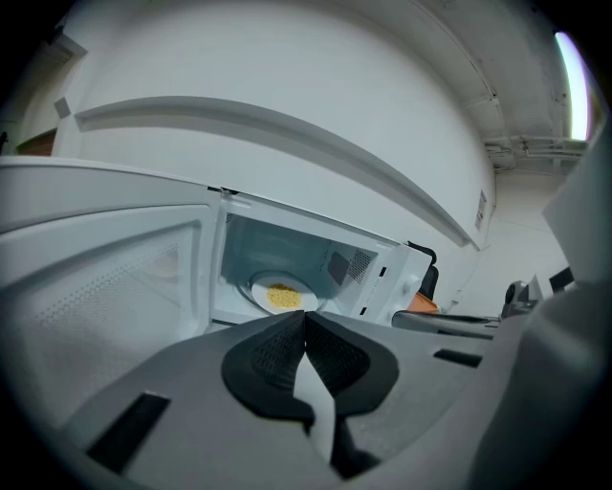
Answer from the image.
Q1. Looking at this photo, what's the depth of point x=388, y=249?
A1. 27.1 centimeters

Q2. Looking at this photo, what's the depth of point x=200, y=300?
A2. 17.7 centimeters

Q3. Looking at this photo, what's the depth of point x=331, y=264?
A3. 44.8 centimeters

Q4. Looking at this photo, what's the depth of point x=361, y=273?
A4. 30.4 centimeters

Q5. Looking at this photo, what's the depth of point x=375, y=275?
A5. 28.2 centimeters

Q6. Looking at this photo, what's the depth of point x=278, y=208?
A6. 20.5 centimeters

